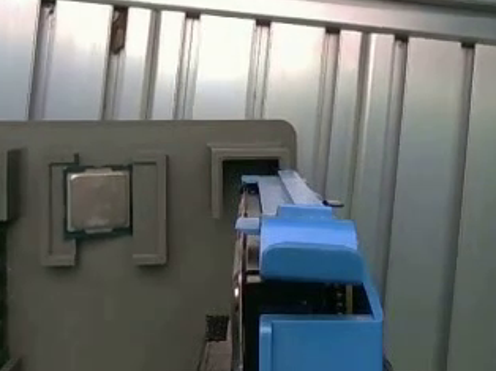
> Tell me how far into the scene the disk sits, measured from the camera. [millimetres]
110 mm.
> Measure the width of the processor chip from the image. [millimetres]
32 mm.
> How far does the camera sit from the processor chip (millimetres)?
328 mm.
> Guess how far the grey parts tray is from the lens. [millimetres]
333 mm.
